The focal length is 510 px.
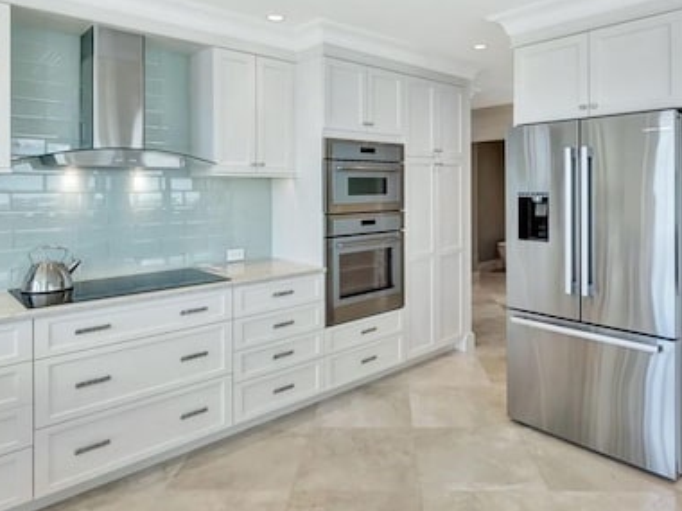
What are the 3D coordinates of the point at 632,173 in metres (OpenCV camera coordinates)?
(1.52, -0.43, 2.52)

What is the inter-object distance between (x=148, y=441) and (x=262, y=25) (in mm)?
2566

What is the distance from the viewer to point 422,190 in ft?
13.4

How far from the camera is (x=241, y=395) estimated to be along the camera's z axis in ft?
10.4

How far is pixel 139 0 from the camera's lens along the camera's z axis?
9.36 ft

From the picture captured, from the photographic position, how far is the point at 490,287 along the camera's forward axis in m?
7.68

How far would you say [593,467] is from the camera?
275 centimetres

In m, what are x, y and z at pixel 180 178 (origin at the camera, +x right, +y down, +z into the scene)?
(-1.06, -0.53, 3.46)

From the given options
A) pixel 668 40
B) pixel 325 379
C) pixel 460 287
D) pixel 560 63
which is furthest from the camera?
pixel 460 287

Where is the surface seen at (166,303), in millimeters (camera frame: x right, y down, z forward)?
(-912, 242, 2824)

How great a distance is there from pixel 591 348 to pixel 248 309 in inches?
77.7

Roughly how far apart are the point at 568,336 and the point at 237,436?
2.03 meters

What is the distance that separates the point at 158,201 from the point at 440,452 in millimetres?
2303

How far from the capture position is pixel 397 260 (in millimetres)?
3938

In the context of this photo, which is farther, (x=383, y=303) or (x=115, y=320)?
(x=383, y=303)

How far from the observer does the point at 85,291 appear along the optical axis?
279cm

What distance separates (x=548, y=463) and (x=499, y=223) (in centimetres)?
726

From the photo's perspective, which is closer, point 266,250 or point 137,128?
point 137,128

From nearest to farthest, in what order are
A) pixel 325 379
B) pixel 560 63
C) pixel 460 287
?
1. pixel 560 63
2. pixel 325 379
3. pixel 460 287

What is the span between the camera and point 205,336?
2.99m

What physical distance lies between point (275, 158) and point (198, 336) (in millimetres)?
1296

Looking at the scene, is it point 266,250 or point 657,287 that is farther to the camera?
point 266,250

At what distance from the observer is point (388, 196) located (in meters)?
3.83
